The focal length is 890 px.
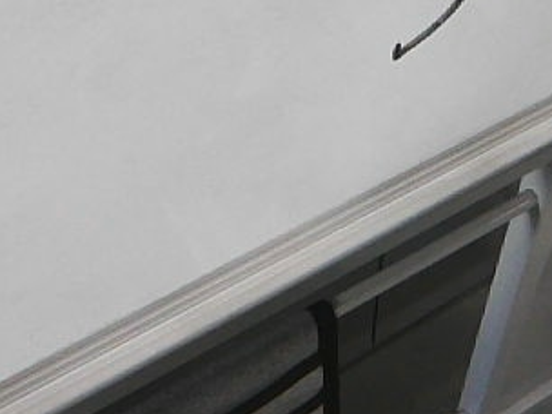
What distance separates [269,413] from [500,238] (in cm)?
17.4

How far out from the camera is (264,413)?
46.4cm

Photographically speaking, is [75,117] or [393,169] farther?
[393,169]

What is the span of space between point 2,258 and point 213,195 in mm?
75

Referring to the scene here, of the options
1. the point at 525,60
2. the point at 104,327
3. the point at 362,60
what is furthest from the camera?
the point at 525,60

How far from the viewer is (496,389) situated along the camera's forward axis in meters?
0.666

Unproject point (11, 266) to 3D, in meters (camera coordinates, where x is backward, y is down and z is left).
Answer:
(-0.289, 0.019, 0.086)

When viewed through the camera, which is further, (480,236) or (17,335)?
(480,236)

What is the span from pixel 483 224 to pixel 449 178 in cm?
13.0

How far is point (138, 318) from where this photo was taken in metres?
0.315

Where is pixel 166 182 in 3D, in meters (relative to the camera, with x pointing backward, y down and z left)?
(-0.307, -0.008, 0.038)

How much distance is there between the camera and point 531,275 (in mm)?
550

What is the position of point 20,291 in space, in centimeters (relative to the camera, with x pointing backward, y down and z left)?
(-29.3, 2.8, 8.4)

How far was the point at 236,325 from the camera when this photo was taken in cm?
34.6

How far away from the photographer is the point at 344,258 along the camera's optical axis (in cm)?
34.9

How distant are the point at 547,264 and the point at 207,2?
34.4 centimetres

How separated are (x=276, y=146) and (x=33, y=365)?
0.114 meters

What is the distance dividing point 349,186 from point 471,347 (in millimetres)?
327

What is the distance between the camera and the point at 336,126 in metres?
0.333

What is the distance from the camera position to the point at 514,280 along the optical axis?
54.8 centimetres

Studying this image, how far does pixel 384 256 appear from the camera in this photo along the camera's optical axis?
449mm

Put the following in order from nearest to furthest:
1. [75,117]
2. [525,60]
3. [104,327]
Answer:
[75,117] → [104,327] → [525,60]

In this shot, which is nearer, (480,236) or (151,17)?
(151,17)
